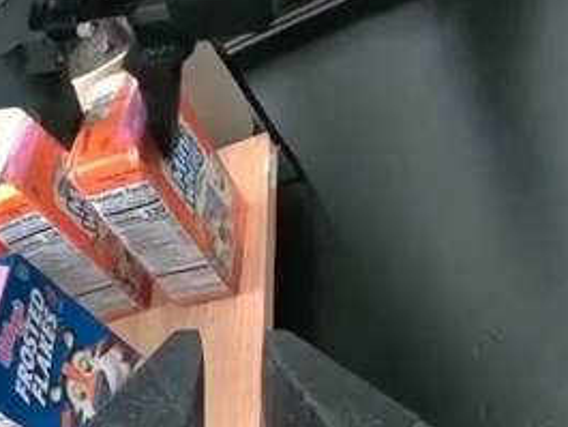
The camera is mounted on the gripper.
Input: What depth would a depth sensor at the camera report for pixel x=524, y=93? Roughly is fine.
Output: about 0.46 metres
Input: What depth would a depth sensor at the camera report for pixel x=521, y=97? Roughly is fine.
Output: about 0.46 metres
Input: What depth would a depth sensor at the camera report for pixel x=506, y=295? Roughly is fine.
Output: about 0.38 metres
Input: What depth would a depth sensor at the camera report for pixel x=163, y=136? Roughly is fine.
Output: about 0.34 metres
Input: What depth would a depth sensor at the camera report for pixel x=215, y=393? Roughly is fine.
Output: about 0.36 metres
